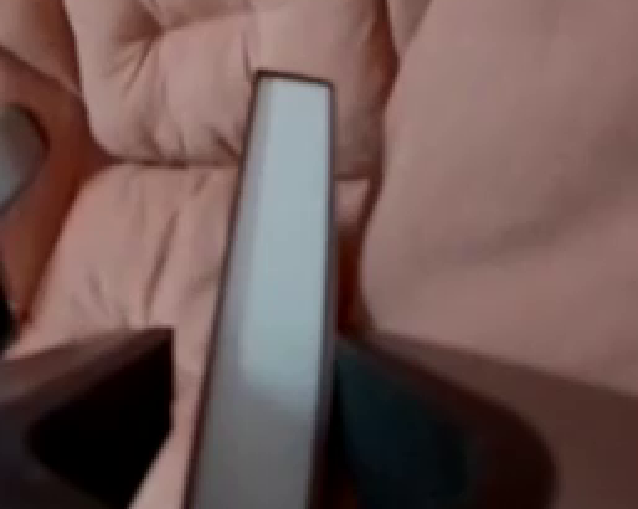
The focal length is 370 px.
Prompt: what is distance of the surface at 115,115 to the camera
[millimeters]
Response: 327 mm

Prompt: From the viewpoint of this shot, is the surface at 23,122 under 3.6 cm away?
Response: No

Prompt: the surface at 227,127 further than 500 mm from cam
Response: No

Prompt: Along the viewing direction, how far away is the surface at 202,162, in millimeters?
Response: 351 mm

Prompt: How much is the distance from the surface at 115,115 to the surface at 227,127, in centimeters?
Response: 13.5 cm

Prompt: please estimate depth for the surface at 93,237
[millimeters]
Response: 341 mm

